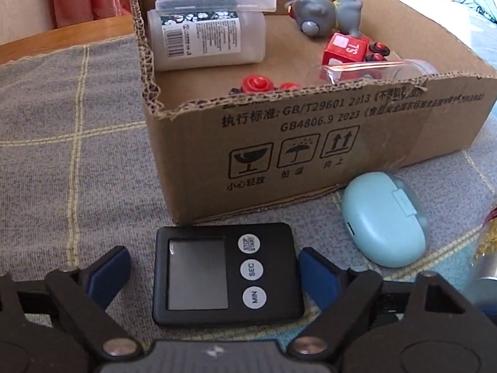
Question: To widen the gap between the white plastic bottle at (205, 38) and the grey toy animal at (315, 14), which way in the picture should the white plastic bottle at (205, 38) be slid, left or right?
Answer: left

Question: In the camera view, does sliding the black square digital timer toward the grey toy animal mean moving it right or left?
Answer: right

Question: A scanner reads this picture one horizontal line at a time, beginning with the bottom line. Which of the black square digital timer or the white plastic bottle at (205, 38) does it reach first?
Answer: the black square digital timer

